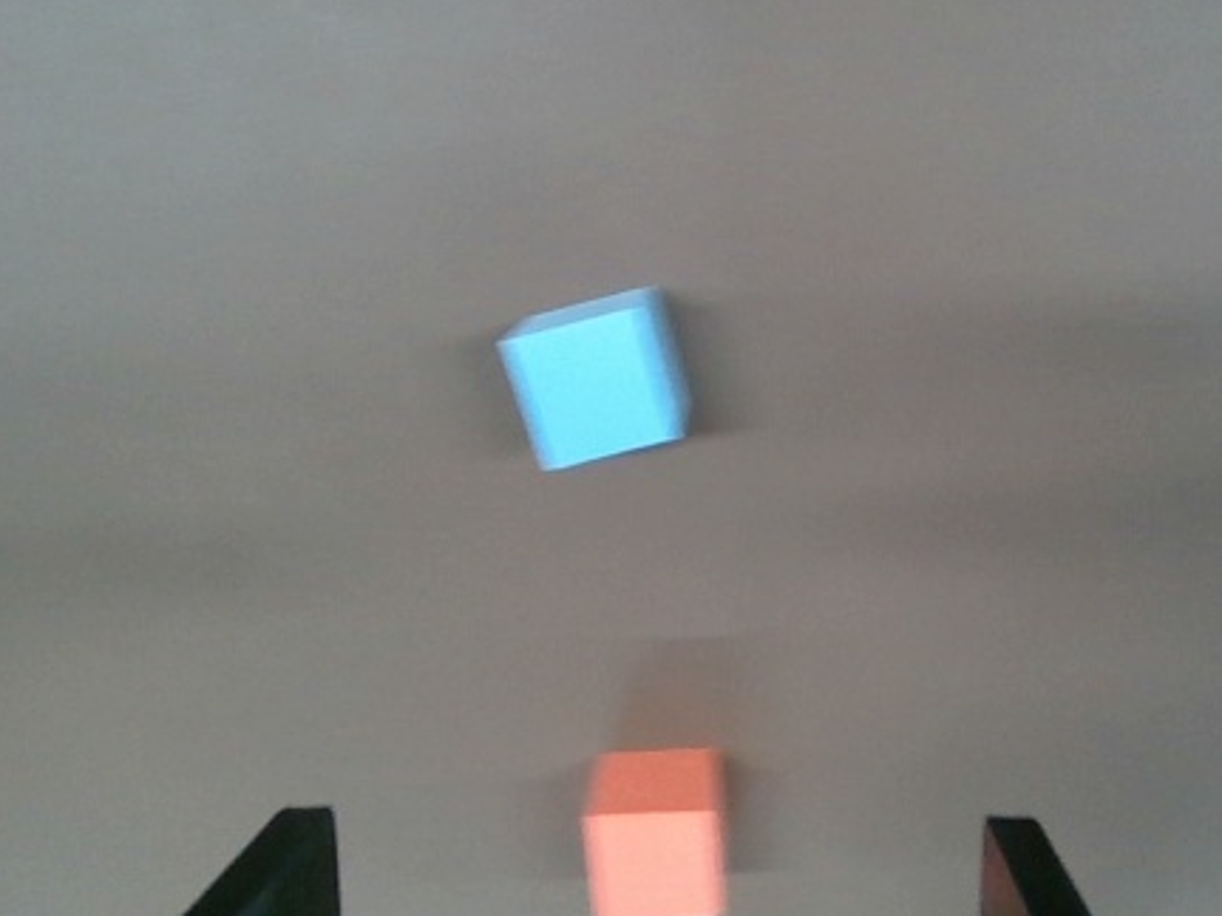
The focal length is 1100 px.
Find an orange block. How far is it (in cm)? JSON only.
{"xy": [656, 820], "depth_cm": 54.1}
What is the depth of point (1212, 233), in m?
0.515
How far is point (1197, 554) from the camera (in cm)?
56.1
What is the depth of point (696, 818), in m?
0.541
